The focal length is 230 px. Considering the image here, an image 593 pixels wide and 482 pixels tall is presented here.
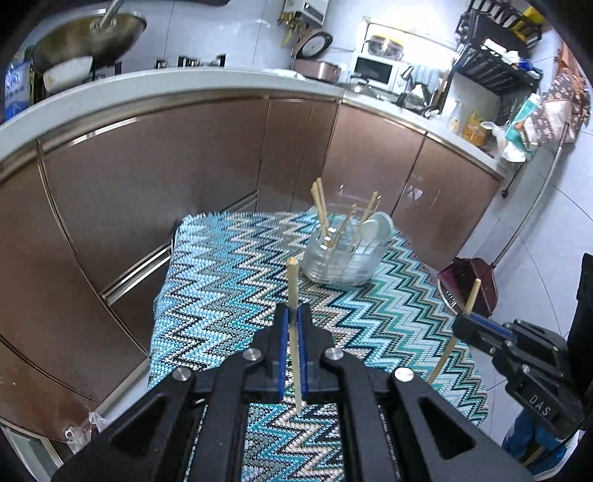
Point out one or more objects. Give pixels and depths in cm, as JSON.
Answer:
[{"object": "pale chopstick", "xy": [292, 292], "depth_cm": 11.7}]

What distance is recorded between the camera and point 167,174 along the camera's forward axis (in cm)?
39.0

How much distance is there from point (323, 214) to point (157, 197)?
33.1 cm

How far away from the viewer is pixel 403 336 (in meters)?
0.367

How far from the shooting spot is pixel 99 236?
30.1 cm

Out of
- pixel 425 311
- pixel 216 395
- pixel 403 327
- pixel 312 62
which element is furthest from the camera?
pixel 312 62

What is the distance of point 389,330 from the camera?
373 mm

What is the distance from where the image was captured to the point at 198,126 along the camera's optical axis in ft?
1.285

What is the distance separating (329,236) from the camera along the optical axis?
376mm

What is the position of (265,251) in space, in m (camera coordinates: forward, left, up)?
(0.465, 0.058, -0.005)

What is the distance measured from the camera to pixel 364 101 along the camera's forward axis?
2.915 feet

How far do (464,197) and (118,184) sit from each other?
129.7 centimetres

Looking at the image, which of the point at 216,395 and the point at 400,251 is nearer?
the point at 216,395

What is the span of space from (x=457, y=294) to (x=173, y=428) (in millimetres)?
1000

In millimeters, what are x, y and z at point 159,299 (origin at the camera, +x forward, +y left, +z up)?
(350, 238, -88)

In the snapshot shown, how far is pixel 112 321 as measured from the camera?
38.2cm

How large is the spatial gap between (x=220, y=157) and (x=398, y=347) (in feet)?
1.849

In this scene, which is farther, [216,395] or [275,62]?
[275,62]
